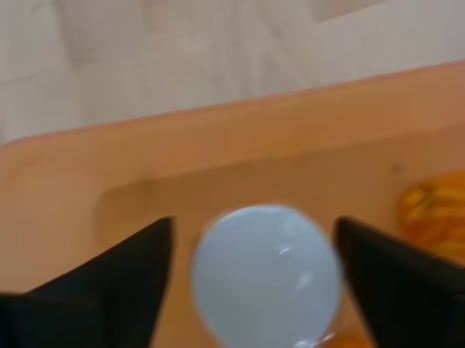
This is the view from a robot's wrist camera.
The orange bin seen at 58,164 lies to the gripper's left.
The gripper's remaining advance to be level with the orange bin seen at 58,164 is 65 mm.
